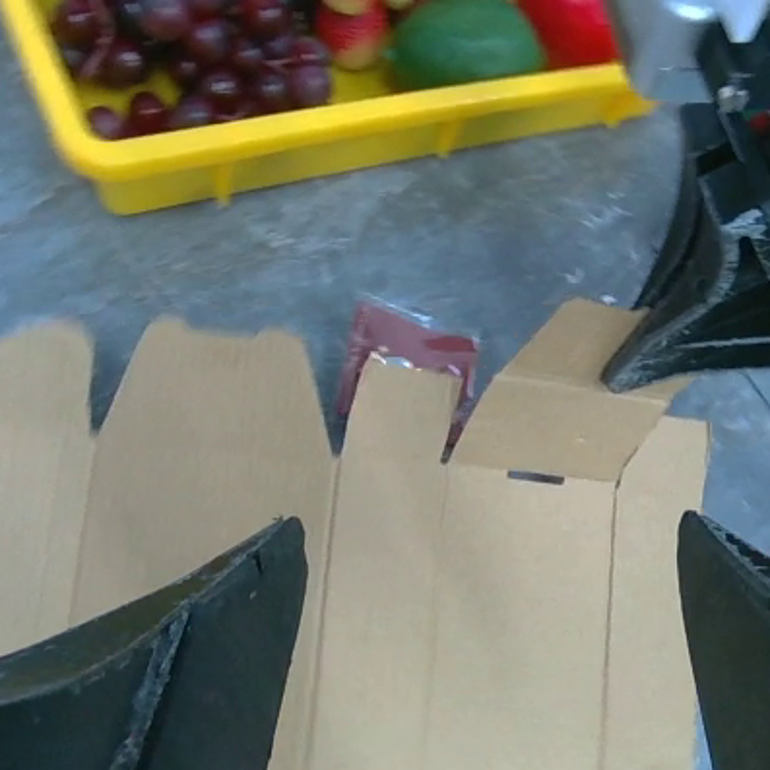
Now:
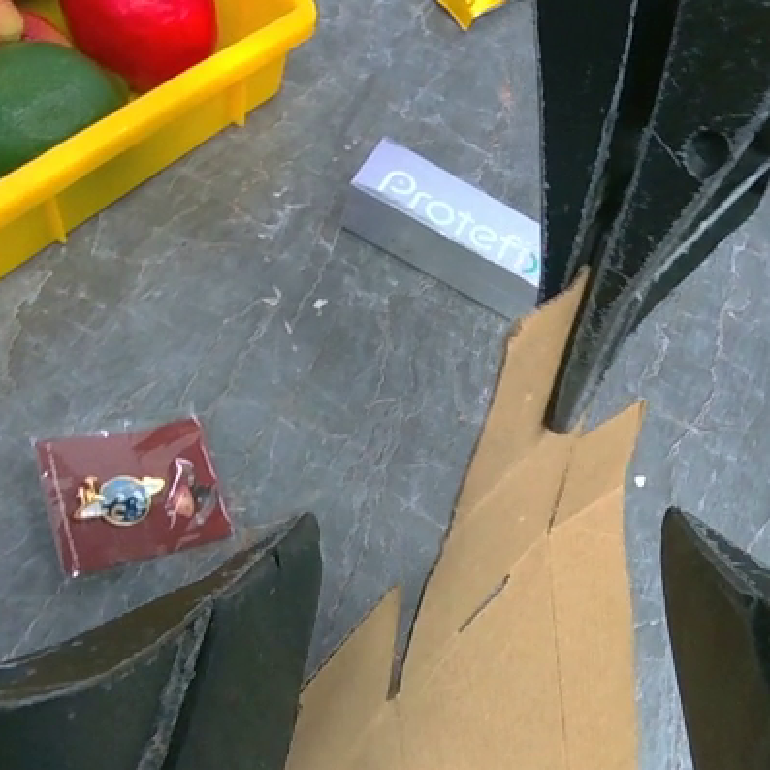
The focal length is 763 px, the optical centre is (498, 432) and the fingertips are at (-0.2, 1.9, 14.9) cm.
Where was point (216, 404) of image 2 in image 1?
[496, 339]
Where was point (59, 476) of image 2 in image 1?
[362, 334]
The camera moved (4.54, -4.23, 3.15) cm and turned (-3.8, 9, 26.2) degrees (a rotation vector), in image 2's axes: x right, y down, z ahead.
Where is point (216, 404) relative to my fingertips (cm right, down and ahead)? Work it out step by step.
Same point in image 1: (496, 339)
Lens distortion: small
With the camera's turn undone = (496, 339) rotated by (3.8, -9, -26.2) degrees = (325, 325)
Disparity in x = 325 - 216 = 109 px
Pixels from centre = 325 - 498 = -173 px
Depth = (focal length * move right - pixels from centre * move ahead) / disparity = (763 * 4.54 - (-173) * 3.15) / 109 = (3464.02 - (-544.95)) / 109 = 4008.97 / 109 = 36.8 cm
Right of the camera = (x - centre x) * depth / focal length = (216 - 498) * 36.8 / 763 = -13.6 cm
Down from the camera = (y - centre y) * depth / focal length = (404 - 432) * 36.8 / 763 = -1.4 cm
From the fingertips = (right, down, depth) - fingertips = (-13.6, -1.4, 36.8) - (-0.2, 1.9, 14.9) = (-13.4, -3.3, 21.9) cm
If I closed now, would that point be between the fingertips? no
